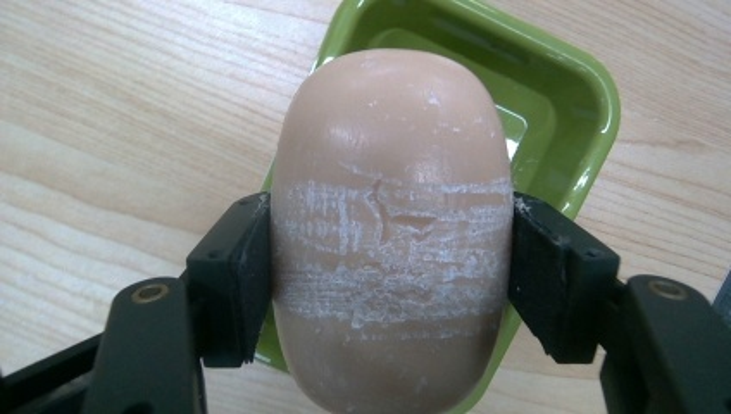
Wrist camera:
From the viewpoint of this photo, the pale peach soap bar located at [392, 225] is 7 centimetres away.
The dish located at [552, 104] sits 13 centimetres from the camera.
The direct distance between the pale peach soap bar located at [392, 225] and the dish located at [552, 104] works out to 10 centimetres.
The picture puts point [624, 226] at a depth of 15 centimetres.
